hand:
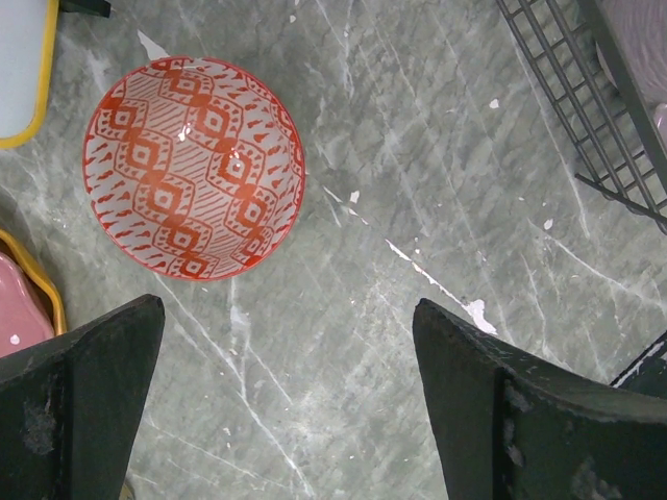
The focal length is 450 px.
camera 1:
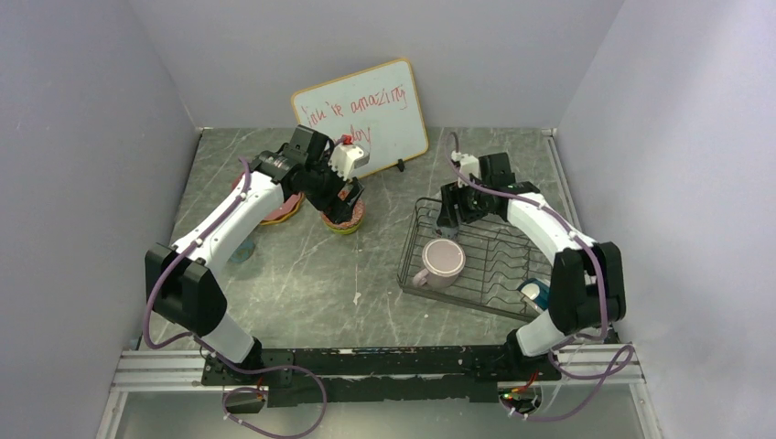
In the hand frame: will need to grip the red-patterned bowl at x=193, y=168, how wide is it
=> 11.8 centimeters wide.
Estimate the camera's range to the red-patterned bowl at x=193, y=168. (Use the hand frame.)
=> Estimated at 28.2 centimeters.
